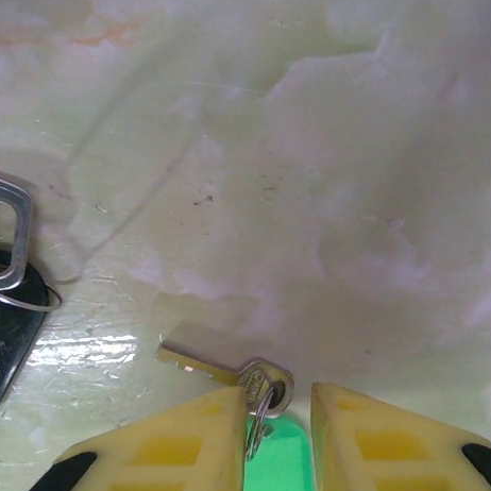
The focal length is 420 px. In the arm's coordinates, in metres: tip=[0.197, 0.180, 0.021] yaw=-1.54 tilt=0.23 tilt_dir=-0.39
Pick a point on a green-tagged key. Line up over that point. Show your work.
Green-tagged key: pixel (224, 368)
Spot straight below the gripper: (274, 376)
Offset right in the picture ≈ -0.012 m
Offset up in the picture ≈ 0.002 m
Picture right, in the arm's axes = (cos(yaw), sin(yaw)) = (cos(-1.54), sin(-1.54)) = (0.031, -1.000)
Picture up, in the arm's axes = (-sin(yaw), cos(yaw)) = (1.000, 0.031)
Move = offset right × picture right + offset up × picture up = -0.012 × (0.031, -1.000) + 0.002 × (1.000, 0.031) = (0.002, 0.012) m
New position = tip + move = (0.197, 0.180) + (0.002, 0.012) = (0.199, 0.192) m
Distance to move = √(0.002² + 0.012²) = 0.012 m
Lined up to begin with (within 0.02 m)? 0.012 < 0.02, so yes
